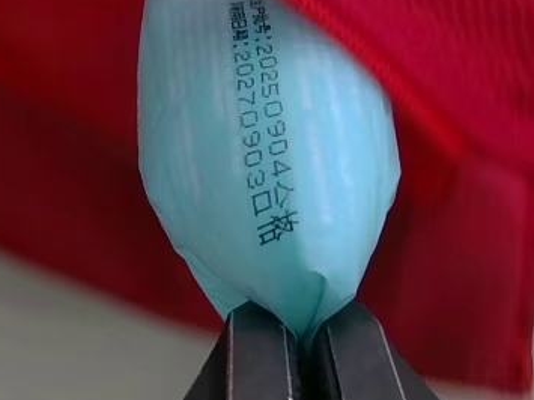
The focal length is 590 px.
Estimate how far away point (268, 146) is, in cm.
8.2
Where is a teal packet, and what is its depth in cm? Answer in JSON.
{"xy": [267, 128], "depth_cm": 8.3}
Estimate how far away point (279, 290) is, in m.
0.08
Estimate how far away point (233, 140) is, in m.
0.08
